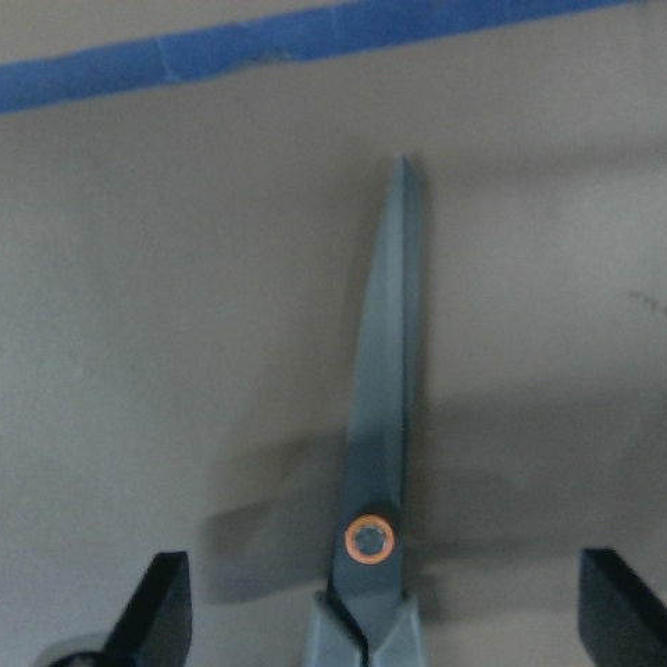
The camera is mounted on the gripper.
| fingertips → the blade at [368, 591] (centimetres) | 1.5 |
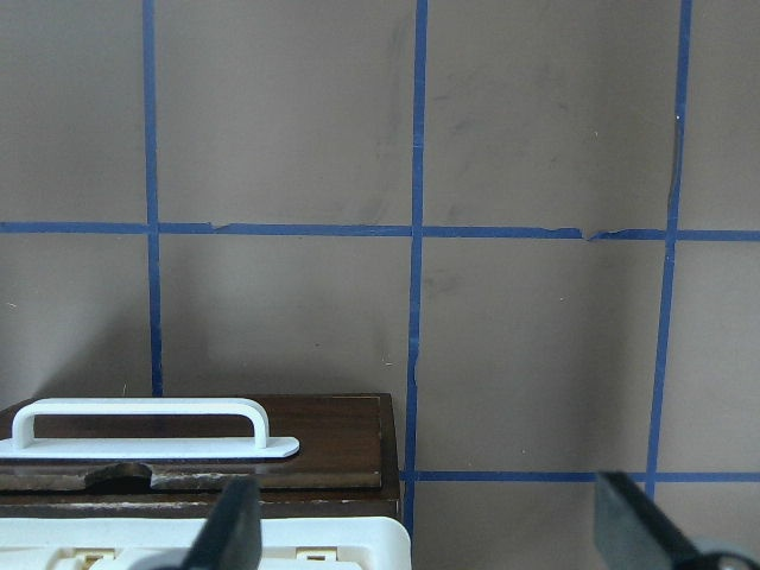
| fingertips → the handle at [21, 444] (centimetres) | 32.6 |
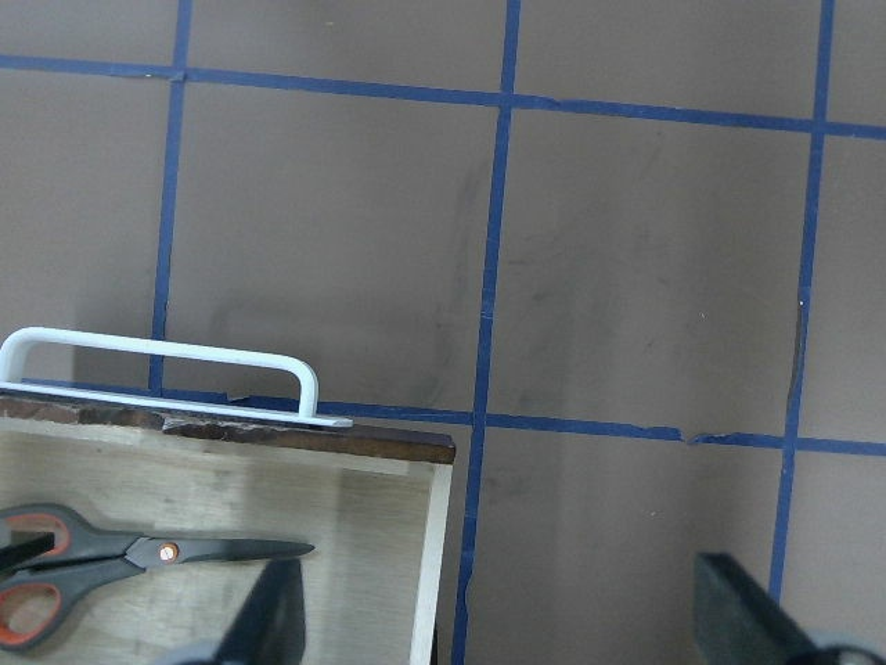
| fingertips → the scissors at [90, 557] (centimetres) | 29.8 |
